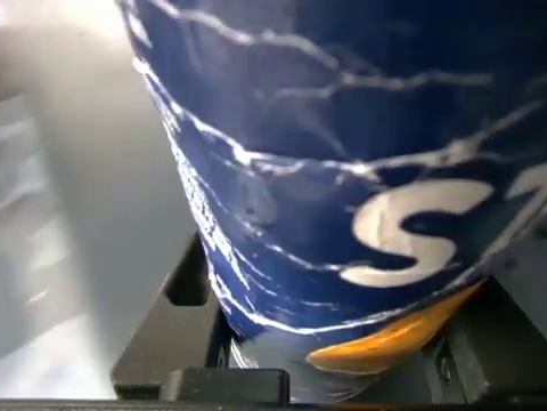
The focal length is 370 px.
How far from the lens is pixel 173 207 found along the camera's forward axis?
0.182 m

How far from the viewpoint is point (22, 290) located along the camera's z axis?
169mm

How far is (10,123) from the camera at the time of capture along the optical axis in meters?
0.225

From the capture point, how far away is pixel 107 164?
201 mm

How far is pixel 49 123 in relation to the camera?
0.729ft

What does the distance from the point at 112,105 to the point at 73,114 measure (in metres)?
0.023

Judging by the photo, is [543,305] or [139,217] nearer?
[543,305]

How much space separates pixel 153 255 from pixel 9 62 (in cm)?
18.9

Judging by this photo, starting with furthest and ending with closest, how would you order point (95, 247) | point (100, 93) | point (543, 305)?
point (100, 93) > point (95, 247) > point (543, 305)

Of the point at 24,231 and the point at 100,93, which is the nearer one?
the point at 24,231

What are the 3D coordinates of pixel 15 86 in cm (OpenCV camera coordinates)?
(-16.2, -7.5, 24.2)

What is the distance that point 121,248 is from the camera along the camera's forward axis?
0.175m

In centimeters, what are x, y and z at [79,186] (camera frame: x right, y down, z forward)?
(-10.0, -1.0, 19.6)

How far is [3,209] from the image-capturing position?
0.634 ft

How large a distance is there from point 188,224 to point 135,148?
0.194ft

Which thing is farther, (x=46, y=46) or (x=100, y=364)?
(x=46, y=46)

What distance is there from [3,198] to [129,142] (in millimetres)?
68

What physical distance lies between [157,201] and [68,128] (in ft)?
0.266

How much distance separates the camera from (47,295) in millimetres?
167

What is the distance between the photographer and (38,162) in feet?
0.681

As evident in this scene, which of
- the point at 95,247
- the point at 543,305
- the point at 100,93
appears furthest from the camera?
the point at 100,93

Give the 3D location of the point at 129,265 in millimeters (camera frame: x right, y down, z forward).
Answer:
(-64, 27, 170)

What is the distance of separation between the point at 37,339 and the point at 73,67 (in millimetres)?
173
